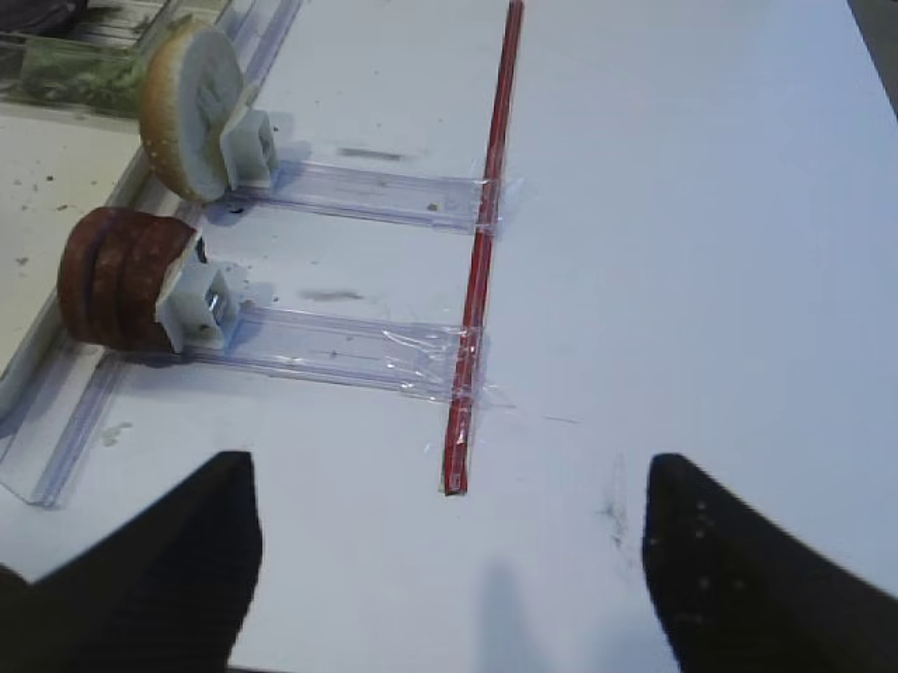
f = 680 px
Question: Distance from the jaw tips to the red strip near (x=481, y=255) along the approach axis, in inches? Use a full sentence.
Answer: The axial distance from the jaws to the red strip near (x=481, y=255) is 10.5 in.

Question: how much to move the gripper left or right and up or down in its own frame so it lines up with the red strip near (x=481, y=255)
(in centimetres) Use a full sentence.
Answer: To center the red strip near (x=481, y=255) on the tool axis, the gripper moves 1.8 cm to the right and 3.5 cm down.

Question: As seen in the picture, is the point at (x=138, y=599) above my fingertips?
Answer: No.

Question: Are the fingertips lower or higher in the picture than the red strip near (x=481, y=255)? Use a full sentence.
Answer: The fingertips are lower in the picture.

